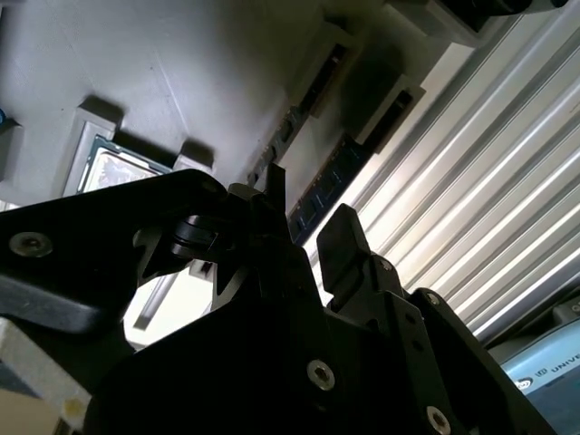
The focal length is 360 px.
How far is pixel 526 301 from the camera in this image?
0.297 metres

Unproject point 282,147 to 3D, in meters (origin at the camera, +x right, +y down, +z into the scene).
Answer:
(-0.003, -0.033, 0.168)

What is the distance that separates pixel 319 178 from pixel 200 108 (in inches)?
2.82

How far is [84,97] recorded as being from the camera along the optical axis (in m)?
0.163

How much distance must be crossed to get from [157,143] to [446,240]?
196 millimetres

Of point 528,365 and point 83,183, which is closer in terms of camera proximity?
point 83,183

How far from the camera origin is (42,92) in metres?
0.160

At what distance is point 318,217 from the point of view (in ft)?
0.616

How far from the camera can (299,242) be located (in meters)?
0.196

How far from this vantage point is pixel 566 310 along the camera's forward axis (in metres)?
0.278

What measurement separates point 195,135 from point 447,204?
0.162m

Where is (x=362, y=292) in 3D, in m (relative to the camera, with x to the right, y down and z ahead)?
(0.023, 0.023, 0.111)

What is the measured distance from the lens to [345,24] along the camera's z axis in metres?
0.161

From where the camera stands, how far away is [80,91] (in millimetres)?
162

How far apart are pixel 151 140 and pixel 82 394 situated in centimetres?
14.4

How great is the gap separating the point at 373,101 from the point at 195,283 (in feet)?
0.530

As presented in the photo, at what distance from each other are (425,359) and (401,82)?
0.120 metres

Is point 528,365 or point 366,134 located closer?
point 366,134

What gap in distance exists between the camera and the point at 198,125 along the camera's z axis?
0.582 ft

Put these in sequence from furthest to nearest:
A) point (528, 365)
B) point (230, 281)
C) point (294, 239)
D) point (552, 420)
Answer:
point (552, 420)
point (528, 365)
point (294, 239)
point (230, 281)

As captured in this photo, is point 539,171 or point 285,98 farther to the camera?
point 539,171

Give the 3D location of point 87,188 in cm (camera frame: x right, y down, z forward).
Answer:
(-10.0, -1.4, 17.6)

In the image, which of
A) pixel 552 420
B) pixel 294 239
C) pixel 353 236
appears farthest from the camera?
pixel 552 420
